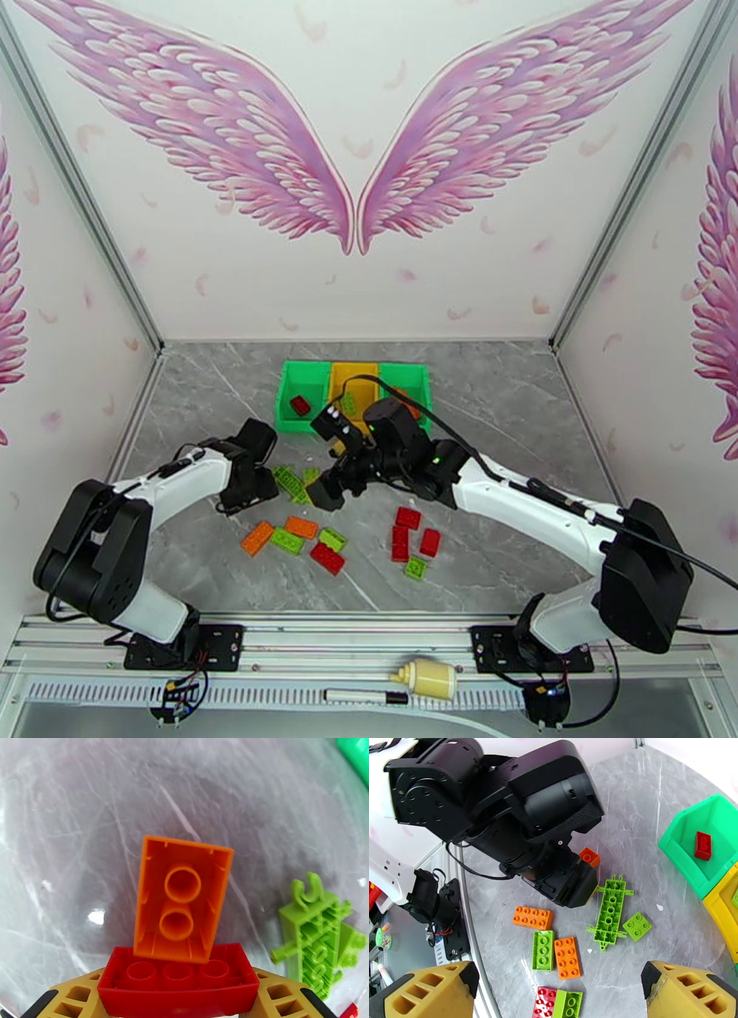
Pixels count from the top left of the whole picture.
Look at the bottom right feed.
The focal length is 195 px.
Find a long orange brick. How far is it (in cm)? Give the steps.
Location: (532, 917)
Edge pixels: (531, 928), (534, 908)
Size in the image = √((534 − 531)² + (928 − 908)²) = 20 px
Physical size ≈ 3.2 cm
Distance from the camera = focal length × physical size ÷ size in the image = 195 × 3.2 ÷ 20 = 31.2 cm
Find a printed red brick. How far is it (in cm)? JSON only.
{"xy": [543, 1005], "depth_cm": 23.3}
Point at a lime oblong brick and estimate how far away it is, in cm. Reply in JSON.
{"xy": [543, 948], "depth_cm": 29.0}
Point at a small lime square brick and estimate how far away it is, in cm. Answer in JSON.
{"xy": [637, 926], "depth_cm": 24.9}
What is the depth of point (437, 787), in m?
0.090
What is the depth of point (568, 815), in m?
0.135
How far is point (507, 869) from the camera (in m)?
0.196
